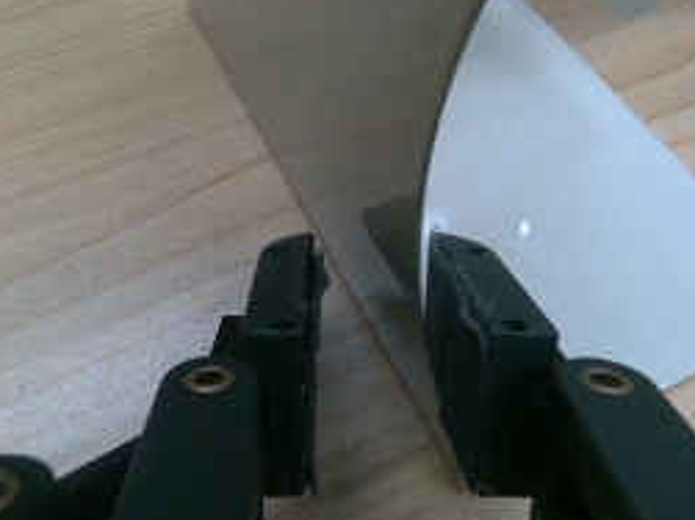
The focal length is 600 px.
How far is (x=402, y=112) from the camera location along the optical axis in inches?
2.70

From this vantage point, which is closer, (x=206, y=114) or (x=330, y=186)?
(x=330, y=186)

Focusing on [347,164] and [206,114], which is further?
[206,114]

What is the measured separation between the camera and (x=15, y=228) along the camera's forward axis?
0.390 ft

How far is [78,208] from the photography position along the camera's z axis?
123mm

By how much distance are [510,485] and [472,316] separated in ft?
0.07

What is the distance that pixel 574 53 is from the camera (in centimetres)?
16.0

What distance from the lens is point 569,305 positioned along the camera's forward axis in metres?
0.12

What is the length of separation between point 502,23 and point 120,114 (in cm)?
10.4

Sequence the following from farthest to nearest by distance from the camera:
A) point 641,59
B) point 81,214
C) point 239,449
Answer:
point 641,59
point 81,214
point 239,449

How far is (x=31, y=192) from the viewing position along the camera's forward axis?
0.406 ft

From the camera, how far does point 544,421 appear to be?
0.07 m

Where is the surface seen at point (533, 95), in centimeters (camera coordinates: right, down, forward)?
(4.6, -4.1, 15.2)

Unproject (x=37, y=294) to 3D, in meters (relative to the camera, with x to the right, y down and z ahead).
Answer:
(-0.060, 0.007, 0.112)

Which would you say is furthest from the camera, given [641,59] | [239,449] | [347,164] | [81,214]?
[641,59]

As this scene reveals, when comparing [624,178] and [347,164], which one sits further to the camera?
[624,178]

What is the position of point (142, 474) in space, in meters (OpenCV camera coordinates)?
(-0.018, 0.019, 0.053)

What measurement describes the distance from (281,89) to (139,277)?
0.153 ft

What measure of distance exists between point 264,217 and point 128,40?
6.5cm

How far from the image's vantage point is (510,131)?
5.55 inches

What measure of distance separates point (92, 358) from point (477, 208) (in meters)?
0.08

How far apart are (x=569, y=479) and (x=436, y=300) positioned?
0.105 ft

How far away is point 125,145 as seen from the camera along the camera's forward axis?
13.3 cm
